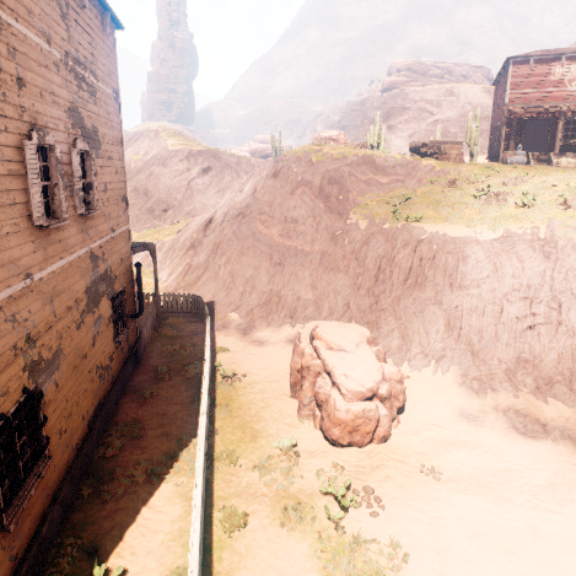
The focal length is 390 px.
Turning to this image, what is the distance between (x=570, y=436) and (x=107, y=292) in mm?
12942

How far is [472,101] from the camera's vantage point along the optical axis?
52913 mm

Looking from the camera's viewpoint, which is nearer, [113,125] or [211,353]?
[113,125]

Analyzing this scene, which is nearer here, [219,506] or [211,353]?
[219,506]

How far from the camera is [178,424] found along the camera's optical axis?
36.5ft

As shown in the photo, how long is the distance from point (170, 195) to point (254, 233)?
27472 mm

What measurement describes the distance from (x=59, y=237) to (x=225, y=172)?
1691 inches

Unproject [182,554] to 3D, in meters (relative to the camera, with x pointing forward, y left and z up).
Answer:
(7.50, 1.90, -4.76)

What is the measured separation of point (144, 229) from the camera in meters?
42.9

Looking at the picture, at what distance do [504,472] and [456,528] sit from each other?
2300 millimetres

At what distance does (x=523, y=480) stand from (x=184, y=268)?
770 inches

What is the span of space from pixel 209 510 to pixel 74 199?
708cm

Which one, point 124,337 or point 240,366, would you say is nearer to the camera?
point 124,337

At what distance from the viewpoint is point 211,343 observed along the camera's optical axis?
16140 millimetres

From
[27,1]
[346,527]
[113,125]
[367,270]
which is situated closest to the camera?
[27,1]

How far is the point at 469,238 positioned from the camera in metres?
14.8

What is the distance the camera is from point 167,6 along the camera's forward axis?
237 ft

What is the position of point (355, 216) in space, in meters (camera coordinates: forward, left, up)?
(19.34, -3.37, 3.63)

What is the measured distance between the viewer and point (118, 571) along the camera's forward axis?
701cm

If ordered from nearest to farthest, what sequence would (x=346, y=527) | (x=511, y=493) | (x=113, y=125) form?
1. (x=346, y=527)
2. (x=511, y=493)
3. (x=113, y=125)

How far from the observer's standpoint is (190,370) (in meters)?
13.9

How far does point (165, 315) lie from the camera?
1925 cm

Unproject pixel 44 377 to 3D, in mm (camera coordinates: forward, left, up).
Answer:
(7066, 4261, -1535)
